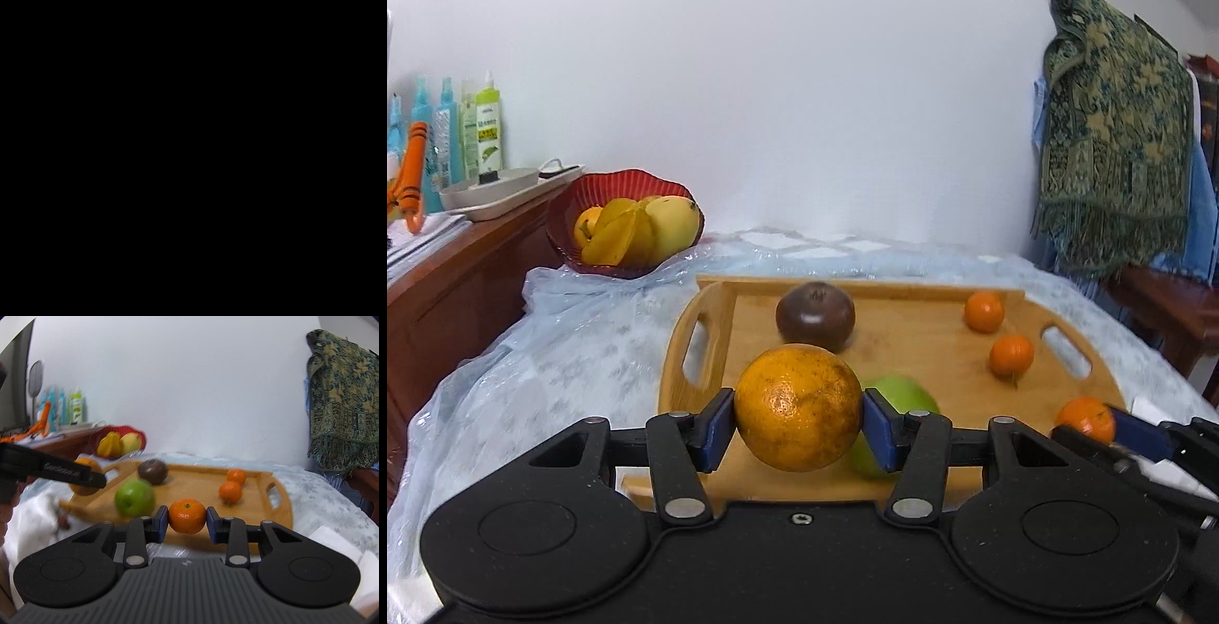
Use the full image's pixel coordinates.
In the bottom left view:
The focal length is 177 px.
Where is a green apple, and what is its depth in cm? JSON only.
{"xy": [134, 498], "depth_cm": 22.1}
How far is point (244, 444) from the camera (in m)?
0.743
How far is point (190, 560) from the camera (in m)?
0.057
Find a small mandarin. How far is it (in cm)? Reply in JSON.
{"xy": [187, 516], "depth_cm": 12.9}
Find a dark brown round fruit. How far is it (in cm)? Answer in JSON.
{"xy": [153, 469], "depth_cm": 35.4}
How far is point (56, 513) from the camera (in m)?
0.233
